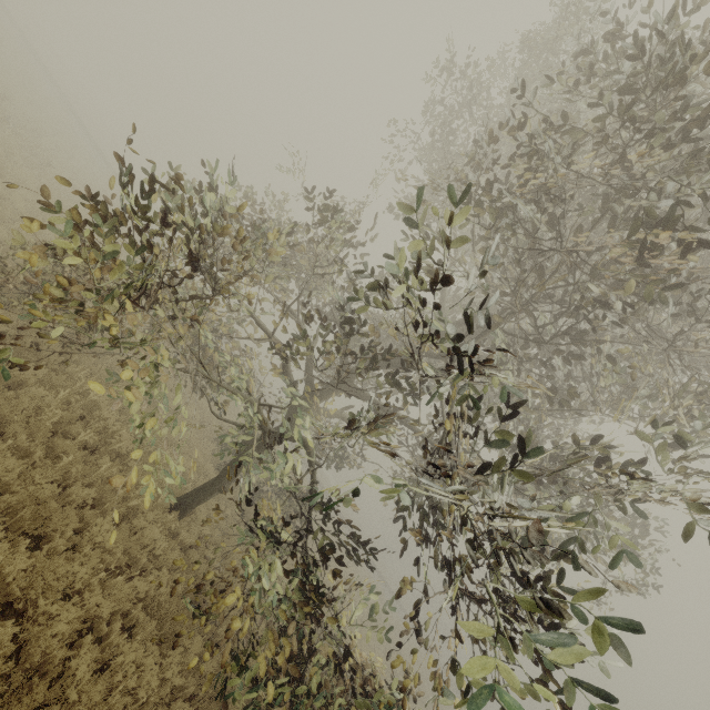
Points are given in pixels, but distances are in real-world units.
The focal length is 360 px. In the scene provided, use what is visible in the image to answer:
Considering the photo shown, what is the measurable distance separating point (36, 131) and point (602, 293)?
80.8 feet

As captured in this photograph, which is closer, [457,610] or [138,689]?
[457,610]

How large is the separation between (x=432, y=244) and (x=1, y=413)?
7.92m

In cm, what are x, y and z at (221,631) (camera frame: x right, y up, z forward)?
(-311, -644, 827)

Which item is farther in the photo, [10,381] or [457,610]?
[10,381]

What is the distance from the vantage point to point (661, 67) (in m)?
3.60

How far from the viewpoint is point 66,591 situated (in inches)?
219

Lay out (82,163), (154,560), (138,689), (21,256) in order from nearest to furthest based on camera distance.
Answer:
(21,256) < (138,689) < (154,560) < (82,163)

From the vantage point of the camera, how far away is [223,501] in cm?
1252

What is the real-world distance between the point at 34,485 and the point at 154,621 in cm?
321

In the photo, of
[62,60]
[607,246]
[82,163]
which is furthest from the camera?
[62,60]

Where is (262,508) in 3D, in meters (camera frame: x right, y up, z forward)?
(-1.51, -2.50, 5.77)

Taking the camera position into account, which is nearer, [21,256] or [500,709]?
[500,709]

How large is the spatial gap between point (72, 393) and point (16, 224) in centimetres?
574

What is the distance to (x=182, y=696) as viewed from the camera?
21.5 feet

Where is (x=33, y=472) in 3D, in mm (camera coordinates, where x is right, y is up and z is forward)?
(-5573, -2031, 6160)

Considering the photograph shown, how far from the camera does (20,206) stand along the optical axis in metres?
11.2

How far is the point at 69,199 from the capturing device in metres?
17.2

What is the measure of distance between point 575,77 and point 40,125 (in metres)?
27.5

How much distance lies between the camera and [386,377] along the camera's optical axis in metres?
6.20

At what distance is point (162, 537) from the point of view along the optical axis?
7742 mm

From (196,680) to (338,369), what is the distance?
22.0ft
